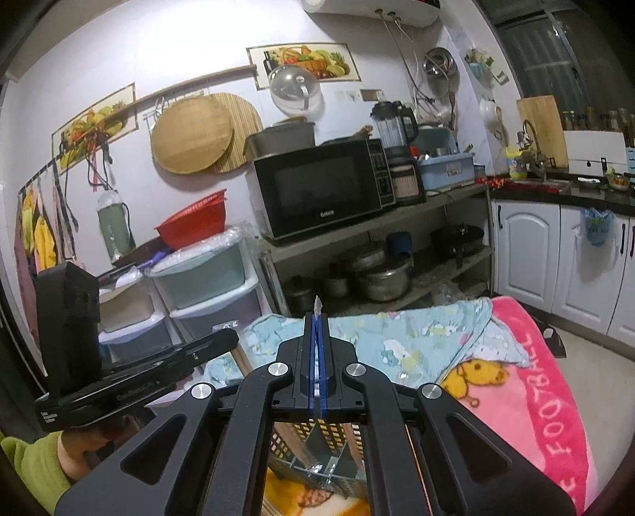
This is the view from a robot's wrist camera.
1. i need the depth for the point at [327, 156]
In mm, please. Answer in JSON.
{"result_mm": 722}
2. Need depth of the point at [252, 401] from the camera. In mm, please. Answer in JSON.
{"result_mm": 64}
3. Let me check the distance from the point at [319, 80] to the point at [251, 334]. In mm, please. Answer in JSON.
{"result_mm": 1201}
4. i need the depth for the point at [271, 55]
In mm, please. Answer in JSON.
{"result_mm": 892}
